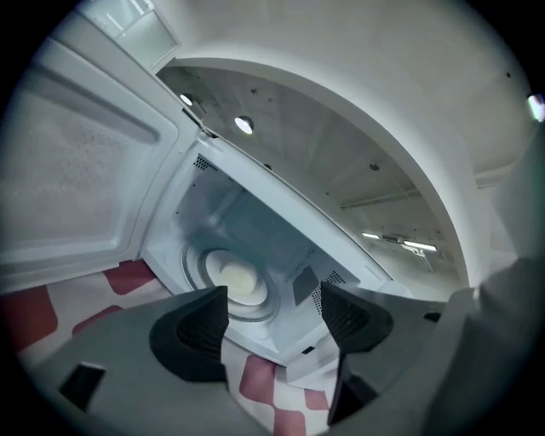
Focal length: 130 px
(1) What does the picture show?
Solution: A gripper's black-tipped fingers are in front of an open white microwave with a pale round item inside, on a red and white patterned surface.
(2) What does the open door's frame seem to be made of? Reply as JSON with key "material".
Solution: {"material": "plastic"}
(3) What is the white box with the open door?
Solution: It is a microwave.
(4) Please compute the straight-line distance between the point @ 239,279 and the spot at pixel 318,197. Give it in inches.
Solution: 221.4 inches
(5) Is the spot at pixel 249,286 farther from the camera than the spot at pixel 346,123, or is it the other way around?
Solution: the spot at pixel 346,123
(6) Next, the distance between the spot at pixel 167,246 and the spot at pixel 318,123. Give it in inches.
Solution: 139.1 inches
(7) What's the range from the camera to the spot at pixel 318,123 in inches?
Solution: 99.2 inches
